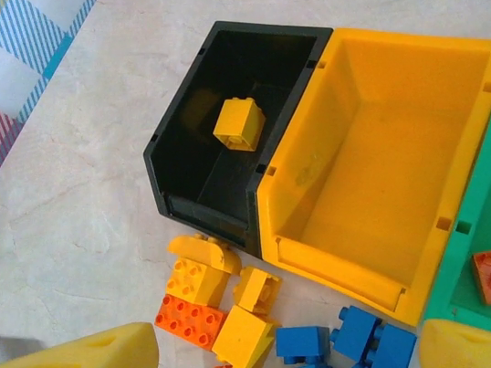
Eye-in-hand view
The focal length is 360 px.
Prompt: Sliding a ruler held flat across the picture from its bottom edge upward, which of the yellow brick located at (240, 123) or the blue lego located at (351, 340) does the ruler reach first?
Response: the blue lego

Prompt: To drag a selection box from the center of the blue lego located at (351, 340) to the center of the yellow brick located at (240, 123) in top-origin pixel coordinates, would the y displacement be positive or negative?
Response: negative

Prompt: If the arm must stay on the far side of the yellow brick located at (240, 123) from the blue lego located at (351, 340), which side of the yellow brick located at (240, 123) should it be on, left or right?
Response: left

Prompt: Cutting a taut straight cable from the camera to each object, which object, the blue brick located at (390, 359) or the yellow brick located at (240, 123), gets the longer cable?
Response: the yellow brick

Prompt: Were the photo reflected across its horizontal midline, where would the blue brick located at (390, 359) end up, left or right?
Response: right

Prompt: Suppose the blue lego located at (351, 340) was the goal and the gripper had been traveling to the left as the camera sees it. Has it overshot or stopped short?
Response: overshot

